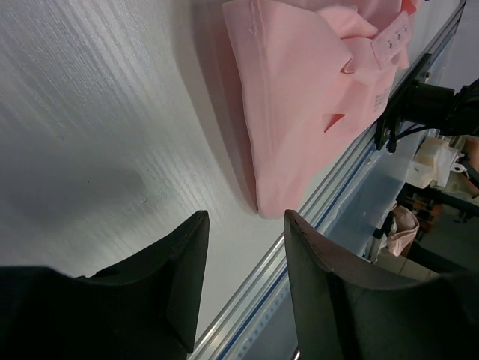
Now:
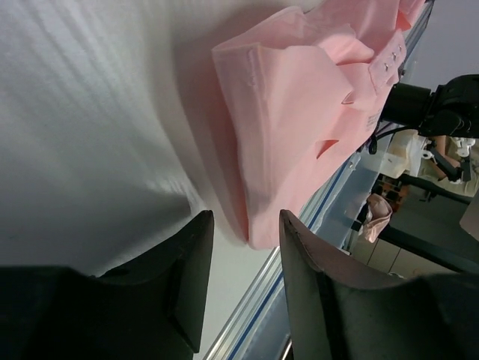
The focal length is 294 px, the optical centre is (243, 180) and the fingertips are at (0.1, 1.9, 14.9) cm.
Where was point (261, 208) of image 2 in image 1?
[265, 168]
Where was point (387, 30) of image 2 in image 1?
[392, 12]
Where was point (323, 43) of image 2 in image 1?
[324, 11]
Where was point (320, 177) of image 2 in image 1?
[328, 153]
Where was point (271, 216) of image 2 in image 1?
[276, 178]
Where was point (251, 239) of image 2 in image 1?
[259, 204]
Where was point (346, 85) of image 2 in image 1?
[345, 52]
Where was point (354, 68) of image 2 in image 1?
[356, 41]
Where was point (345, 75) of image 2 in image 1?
[345, 42]
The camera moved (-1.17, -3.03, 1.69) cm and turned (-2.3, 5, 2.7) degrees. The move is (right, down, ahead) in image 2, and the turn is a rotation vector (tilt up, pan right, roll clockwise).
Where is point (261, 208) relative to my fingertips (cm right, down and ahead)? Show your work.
Same point in image 1: (265, 168)
Lens distortion: small
Without the rotation = (265, 168) rotated by (2.3, -5, -2.7) degrees = (238, 156)
Disparity in y = 156 - 208 = -52 px
Pixels from centre = 156 - 180 = -24 px
Depth = (focal length × move down - pixels from centre × move ahead) / disparity = (294 × (-3.03) - (-24) × 1.69) / (-52) = (-890.82 - (-40.56)) / (-52) = -850.26 / (-52) = 16.4 cm
Right of the camera = (x - centre x) × depth / focal length = (261 - 243) × 16.4 / 294 = 1.0 cm
Down from the camera = (y - centre y) × depth / focal length = (208 - 180) × 16.4 / 294 = 1.6 cm
From the fingertips = (right, down, depth) - fingertips = (1.0, 1.6, 16.4) - (0.1, 1.9, 14.9) = (0.9, -0.3, 1.5) cm
Would closing now pinch that exact spot? maybe
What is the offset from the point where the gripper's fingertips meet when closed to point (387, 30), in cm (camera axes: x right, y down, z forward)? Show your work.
Same point in image 1: (392, 12)
Lens distortion: small
Without the rotation = (392, 12) rotated by (2.3, -5, -2.7) degrees = (356, -3)
Disparity in y = -3 - 30 = -33 px
Pixels from centre = -3 - 180 = -183 px
Depth = (focal length × move down - pixels from centre × move ahead) / disparity = (294 × (-3.03) - (-183) × 1.69) / (-33) = (-890.82 - (-309.27)) / (-33) = -581.55 / (-33) = 17.6 cm
Right of the camera ≈ 8.8 cm
Down from the camera ≈ -9.1 cm
From the fingertips = (right, down, depth) - fingertips = (8.8, -9.1, 17.6) - (0.1, 1.9, 14.9) = (8.7, -11.0, 2.7) cm
Would closing now pinch that exact spot? no
